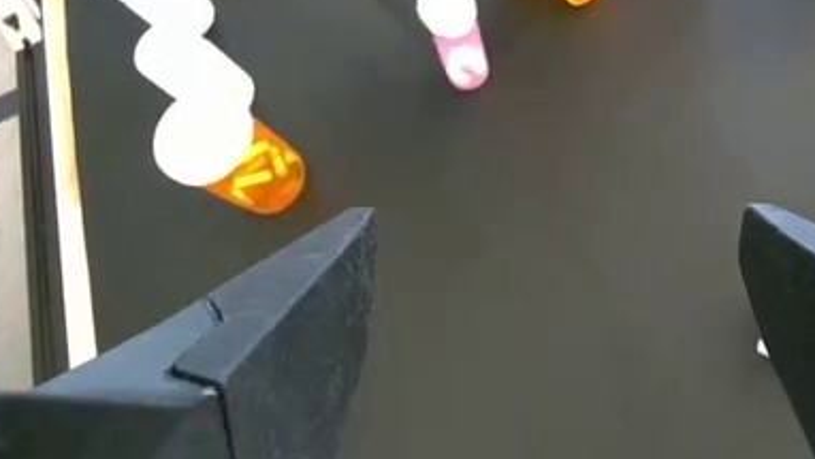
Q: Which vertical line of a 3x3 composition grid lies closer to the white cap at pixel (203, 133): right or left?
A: left
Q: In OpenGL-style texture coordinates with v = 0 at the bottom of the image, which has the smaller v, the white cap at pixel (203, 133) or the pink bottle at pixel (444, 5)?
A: the white cap
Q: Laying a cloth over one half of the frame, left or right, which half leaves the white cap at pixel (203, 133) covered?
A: left
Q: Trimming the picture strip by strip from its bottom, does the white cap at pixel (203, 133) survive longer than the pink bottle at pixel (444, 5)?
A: no
